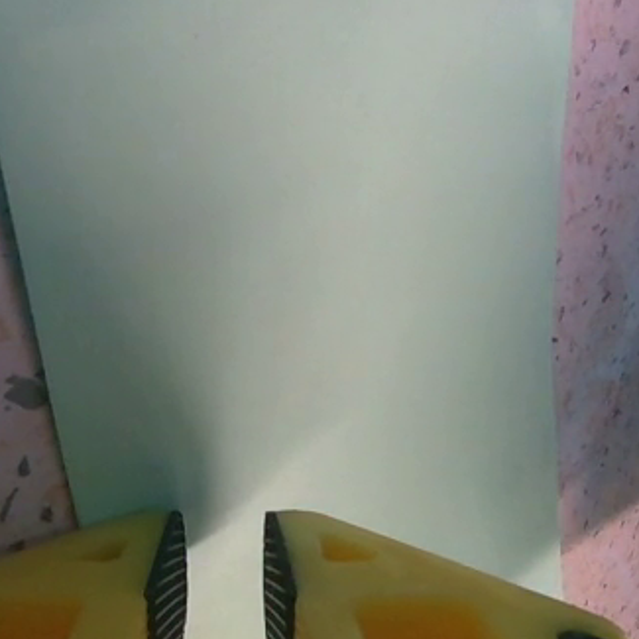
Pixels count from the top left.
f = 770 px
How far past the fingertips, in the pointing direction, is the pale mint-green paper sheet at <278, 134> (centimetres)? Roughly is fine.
About 2 centimetres.
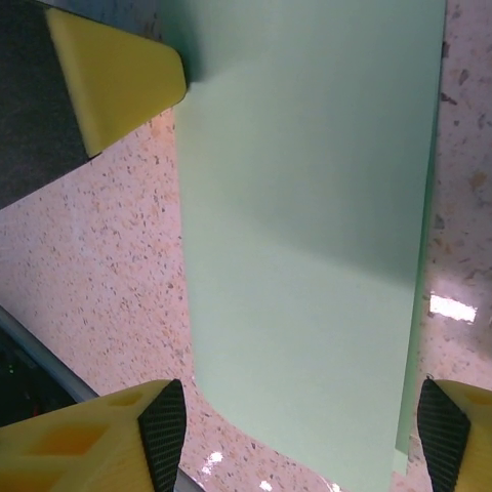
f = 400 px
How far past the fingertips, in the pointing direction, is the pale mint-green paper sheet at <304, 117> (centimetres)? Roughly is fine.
About 5 centimetres.
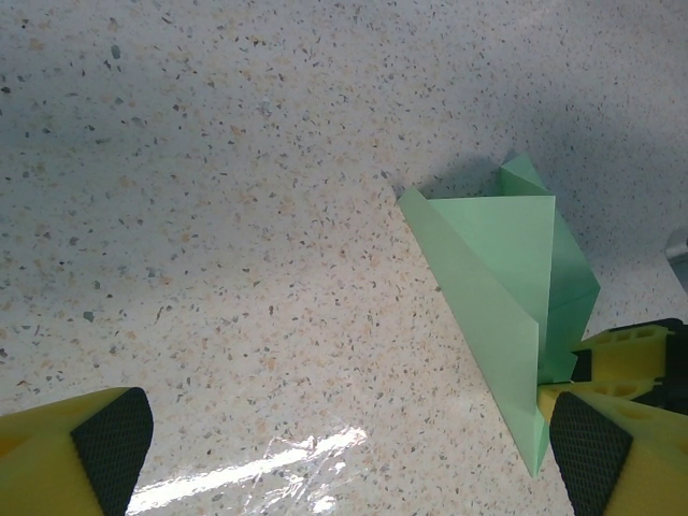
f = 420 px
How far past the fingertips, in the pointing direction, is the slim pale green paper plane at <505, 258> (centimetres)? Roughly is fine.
About 13 centimetres.
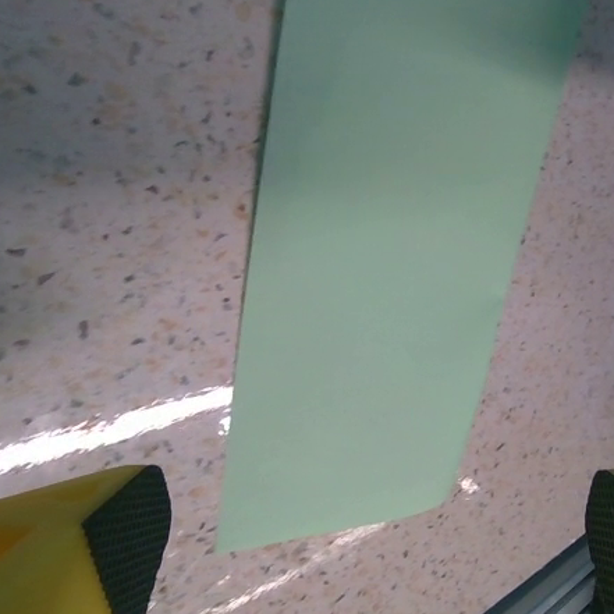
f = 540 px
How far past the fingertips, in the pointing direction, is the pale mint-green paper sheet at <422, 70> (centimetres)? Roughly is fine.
About 12 centimetres.
